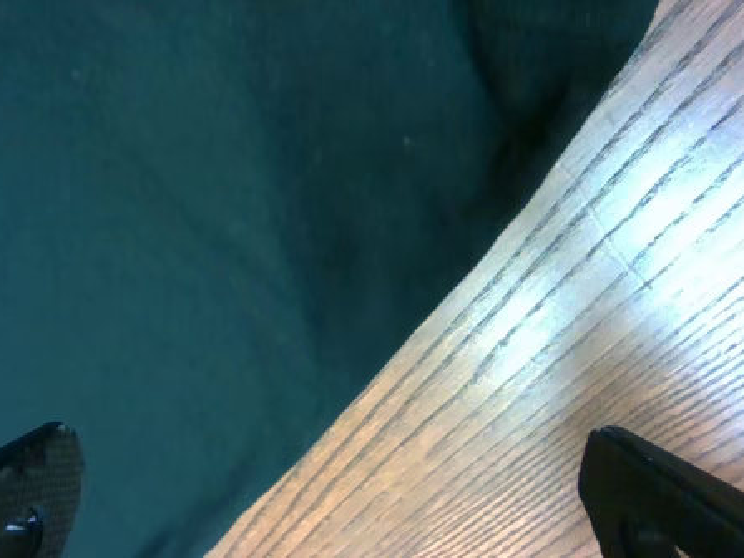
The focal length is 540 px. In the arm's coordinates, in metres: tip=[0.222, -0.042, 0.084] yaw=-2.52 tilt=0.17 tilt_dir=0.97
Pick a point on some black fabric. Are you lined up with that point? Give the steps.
Black fabric: pixel (166, 178)
Going straight down, the gripper lands at: (376, 233)
Error right in the image ≈ -0.071 m
Error up in the image ≈ 0.014 m
Image right, in the arm's axes = (cos(yaw), sin(yaw)) = (cos(-2.52), sin(-2.52)) = (-0.813, -0.582)
Image up, in the arm's axes = (-sin(yaw), cos(yaw)) = (0.582, -0.813)
Move = error right · image right + error up · image up = -0.071 · (-0.813, -0.582) + 0.014 · (0.582, -0.813) = (0.066, 0.030) m
New position = tip + move = (0.222, -0.042) + (0.066, 0.030) = (0.288, -0.012) m
Length of the move = √(0.066² + 0.030²) = 0.072 m
Lined up (within 0.02 m)? 0.072 ≥ 0.02, so no
